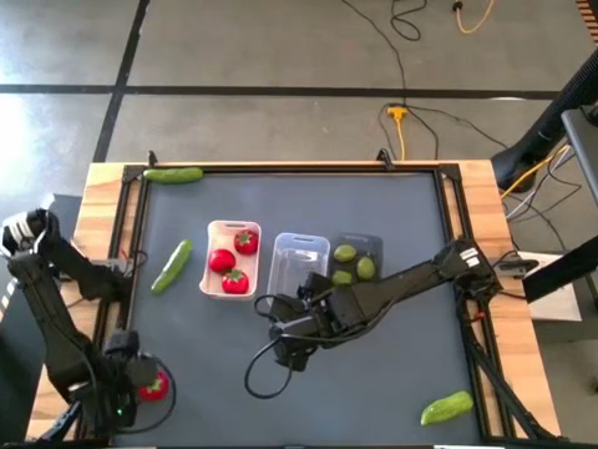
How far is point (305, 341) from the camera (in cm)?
62.2
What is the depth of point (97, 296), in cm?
90.8
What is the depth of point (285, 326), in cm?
62.1
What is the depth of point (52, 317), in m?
0.635
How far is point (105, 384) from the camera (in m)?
0.669
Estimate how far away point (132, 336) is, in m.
0.830
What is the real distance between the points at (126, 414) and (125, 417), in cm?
0.5
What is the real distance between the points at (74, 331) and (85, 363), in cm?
5.9
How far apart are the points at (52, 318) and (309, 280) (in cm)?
44.7
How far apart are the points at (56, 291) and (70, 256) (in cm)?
14.1
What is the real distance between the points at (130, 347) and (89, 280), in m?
0.179
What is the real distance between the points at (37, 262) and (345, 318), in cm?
49.3
